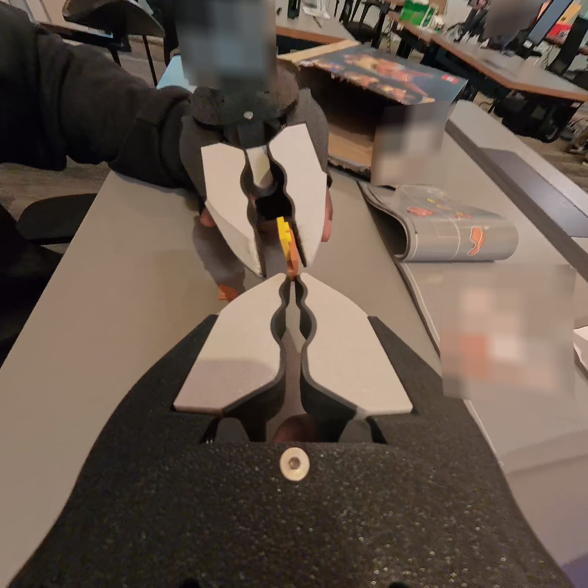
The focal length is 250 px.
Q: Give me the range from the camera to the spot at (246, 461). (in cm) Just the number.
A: 5.0
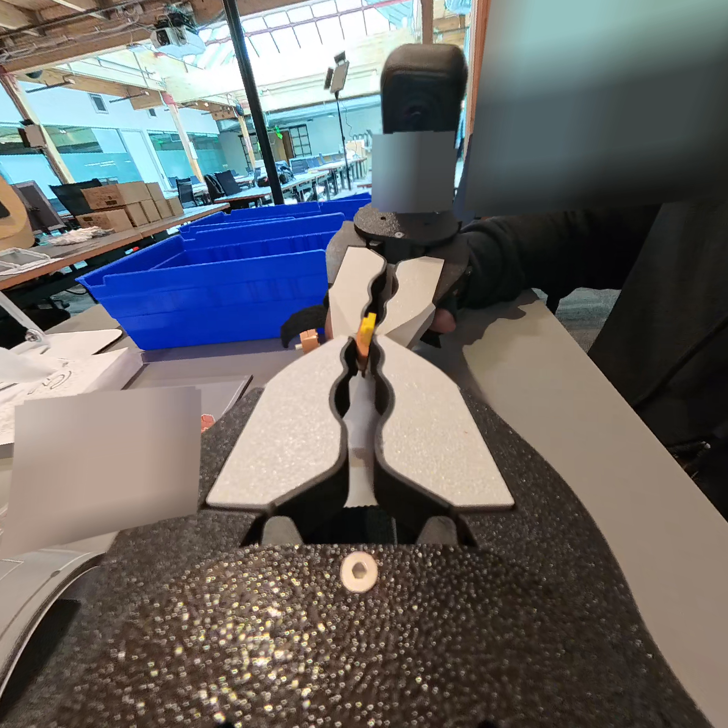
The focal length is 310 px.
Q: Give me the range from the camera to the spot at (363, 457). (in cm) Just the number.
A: 21.9
